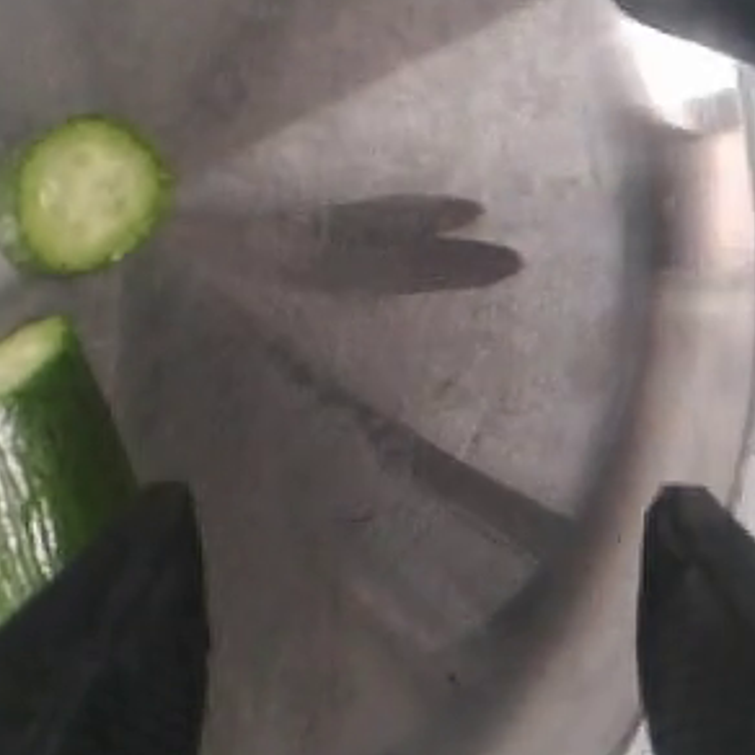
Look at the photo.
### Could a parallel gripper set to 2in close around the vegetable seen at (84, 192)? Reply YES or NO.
YES

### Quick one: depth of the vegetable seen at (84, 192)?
19.0cm

